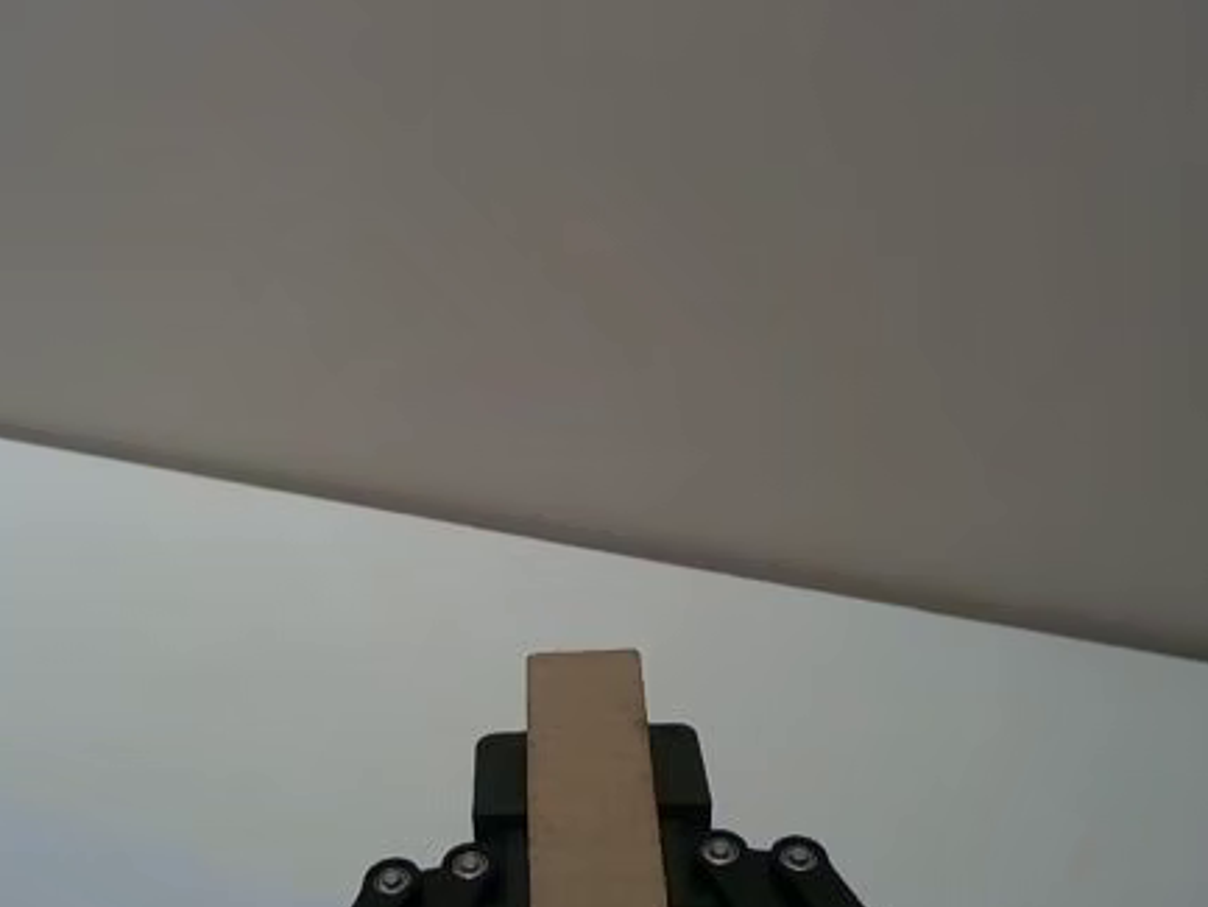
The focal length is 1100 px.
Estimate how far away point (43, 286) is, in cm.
44.3
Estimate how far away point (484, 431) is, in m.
0.423
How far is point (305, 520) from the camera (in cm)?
44.2
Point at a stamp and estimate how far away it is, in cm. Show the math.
Position in the image: (595, 819)
Endpoints: (527, 822), (655, 817)
Apparent span = √((655 - 527)² + (822 - 817)²) = 128 px
Physical span ≈ 1.7 cm
Depth = focal length × physical span / apparent span = 1100 × 1.7 / 128 = 14.6 cm
